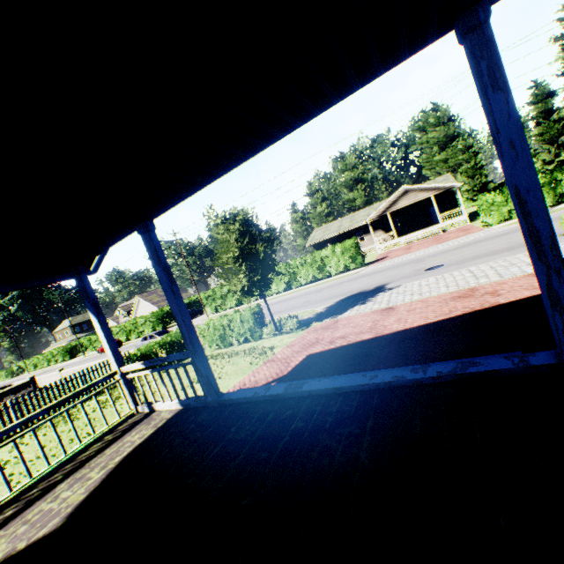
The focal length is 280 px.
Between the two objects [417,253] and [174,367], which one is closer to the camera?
[174,367]

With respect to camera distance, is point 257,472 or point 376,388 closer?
point 257,472

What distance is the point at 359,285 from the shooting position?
768 inches

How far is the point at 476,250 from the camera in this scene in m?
16.7

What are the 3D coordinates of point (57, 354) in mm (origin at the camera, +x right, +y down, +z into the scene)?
(-48365, 15678, 60812)

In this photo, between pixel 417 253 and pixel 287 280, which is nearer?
pixel 417 253

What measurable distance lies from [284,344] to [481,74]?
10.7 m

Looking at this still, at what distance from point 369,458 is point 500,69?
146 inches

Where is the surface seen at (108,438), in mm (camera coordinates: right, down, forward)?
(-3373, 3046, 5492)

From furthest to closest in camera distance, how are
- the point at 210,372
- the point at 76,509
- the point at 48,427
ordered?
the point at 48,427 → the point at 210,372 → the point at 76,509

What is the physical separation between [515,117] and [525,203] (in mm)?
767

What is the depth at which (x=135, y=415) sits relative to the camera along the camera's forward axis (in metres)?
6.21

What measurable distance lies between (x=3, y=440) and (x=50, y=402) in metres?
1.76

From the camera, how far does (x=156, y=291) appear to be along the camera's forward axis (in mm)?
63281

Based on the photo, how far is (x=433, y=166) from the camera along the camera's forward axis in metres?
72.6

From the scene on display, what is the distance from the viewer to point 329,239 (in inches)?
1726

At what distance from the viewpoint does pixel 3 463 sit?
7.01 metres

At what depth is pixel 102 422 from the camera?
27.4 feet

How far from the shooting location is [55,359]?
6259 centimetres

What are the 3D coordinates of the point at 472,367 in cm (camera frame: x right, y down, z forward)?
(220, 99, 326)

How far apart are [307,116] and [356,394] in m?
3.55

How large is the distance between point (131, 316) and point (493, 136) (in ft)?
228

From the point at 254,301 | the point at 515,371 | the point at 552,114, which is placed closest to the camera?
the point at 515,371
